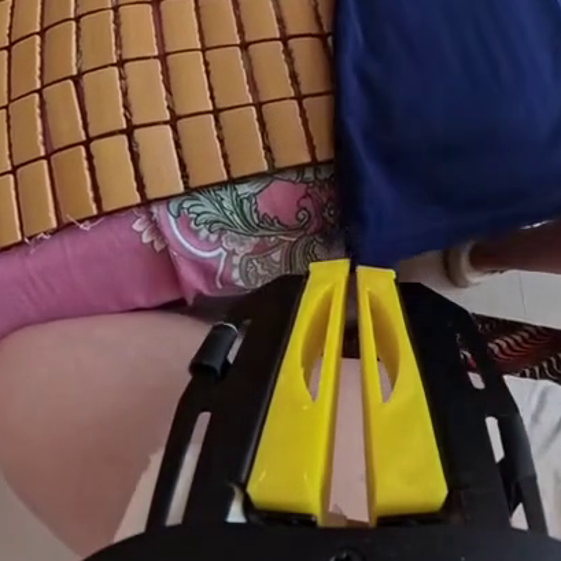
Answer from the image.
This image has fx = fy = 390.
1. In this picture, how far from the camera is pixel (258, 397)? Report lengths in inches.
3in
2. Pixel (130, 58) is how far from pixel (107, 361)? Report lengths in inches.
7in
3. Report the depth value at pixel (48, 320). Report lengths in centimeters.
22cm
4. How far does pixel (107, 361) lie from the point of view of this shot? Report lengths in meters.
0.20m
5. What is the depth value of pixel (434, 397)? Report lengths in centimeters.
7cm
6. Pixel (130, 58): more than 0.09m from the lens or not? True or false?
True
